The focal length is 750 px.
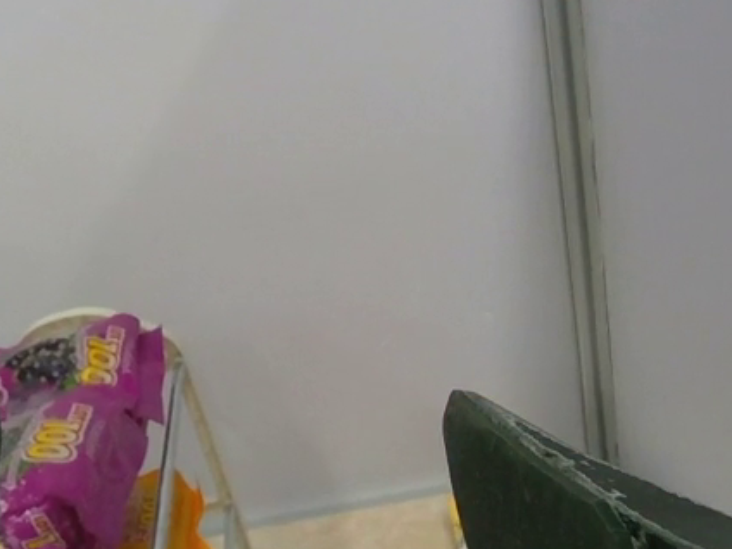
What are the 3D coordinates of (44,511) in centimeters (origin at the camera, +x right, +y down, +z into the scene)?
(-16.9, 12.5, 36.6)

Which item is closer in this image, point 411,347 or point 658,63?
point 658,63

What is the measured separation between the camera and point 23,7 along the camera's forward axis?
737 millimetres

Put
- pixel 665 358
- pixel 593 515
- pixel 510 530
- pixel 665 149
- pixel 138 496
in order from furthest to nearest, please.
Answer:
pixel 665 358 > pixel 665 149 > pixel 138 496 > pixel 510 530 > pixel 593 515

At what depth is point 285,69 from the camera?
79.5 centimetres

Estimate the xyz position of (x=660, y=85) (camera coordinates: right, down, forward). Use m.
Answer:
(0.234, -0.152, 0.656)

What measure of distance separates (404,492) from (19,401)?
1.895ft

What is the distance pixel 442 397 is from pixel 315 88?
405 millimetres

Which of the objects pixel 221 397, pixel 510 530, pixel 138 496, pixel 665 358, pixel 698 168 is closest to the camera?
pixel 510 530

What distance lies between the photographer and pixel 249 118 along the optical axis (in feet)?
2.653

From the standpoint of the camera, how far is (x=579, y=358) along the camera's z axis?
946 mm

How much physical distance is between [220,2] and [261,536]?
0.642 metres

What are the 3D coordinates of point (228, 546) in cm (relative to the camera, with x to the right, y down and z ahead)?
(-12.7, 25.2, 67.2)

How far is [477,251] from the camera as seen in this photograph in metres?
0.897

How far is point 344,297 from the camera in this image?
2.953ft

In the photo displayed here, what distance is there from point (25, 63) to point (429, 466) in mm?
695

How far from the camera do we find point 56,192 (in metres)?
0.811

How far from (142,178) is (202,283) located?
5.65 inches

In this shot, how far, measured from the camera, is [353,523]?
3.064 ft

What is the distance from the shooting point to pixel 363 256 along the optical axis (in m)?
0.884

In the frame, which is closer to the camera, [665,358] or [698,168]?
[698,168]

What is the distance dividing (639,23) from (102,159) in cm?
54.0

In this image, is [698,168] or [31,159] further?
[31,159]
